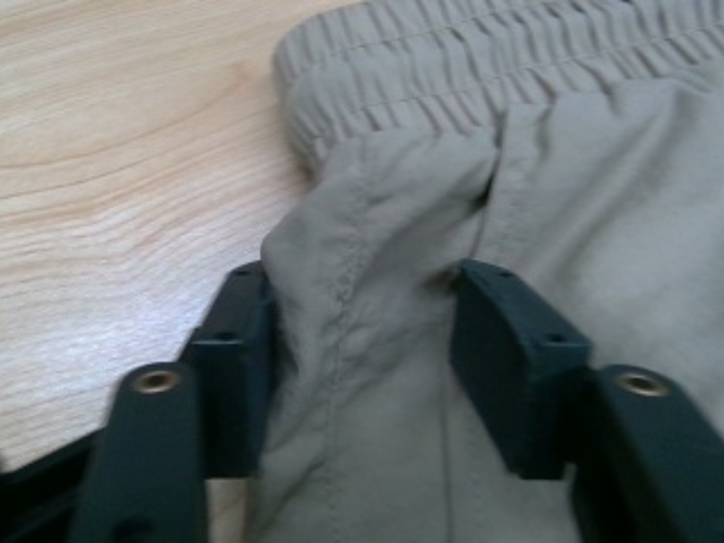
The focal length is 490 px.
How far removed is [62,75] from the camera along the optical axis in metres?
0.137

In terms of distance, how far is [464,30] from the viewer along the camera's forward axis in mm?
141

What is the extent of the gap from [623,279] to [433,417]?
2.05 inches

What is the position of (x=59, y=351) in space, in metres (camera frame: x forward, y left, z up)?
(0.105, 0.068, -0.018)

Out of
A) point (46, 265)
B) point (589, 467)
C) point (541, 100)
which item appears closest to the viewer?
point (589, 467)

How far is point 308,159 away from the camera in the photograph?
120mm

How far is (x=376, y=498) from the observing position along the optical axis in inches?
3.34

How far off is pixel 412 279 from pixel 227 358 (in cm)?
4.6

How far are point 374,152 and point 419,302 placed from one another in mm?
33

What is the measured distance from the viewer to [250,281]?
90 mm

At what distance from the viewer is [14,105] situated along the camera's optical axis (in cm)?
13.1

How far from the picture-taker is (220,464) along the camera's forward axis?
0.235 ft

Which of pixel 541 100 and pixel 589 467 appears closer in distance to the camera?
pixel 589 467

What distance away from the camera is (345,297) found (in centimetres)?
9.4

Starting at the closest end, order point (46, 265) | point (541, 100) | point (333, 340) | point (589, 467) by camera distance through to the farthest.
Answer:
1. point (589, 467)
2. point (333, 340)
3. point (46, 265)
4. point (541, 100)

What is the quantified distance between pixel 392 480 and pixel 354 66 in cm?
9.6

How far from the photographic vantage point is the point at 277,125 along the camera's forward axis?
136 mm

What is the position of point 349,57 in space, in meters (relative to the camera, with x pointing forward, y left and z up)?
(0.125, 0.003, 0.055)

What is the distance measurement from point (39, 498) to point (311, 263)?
0.056 metres

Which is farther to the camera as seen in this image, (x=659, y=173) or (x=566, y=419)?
(x=659, y=173)

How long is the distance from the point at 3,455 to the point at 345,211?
3.43 inches

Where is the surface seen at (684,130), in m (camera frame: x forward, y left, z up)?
(0.137, -0.085, 0.037)
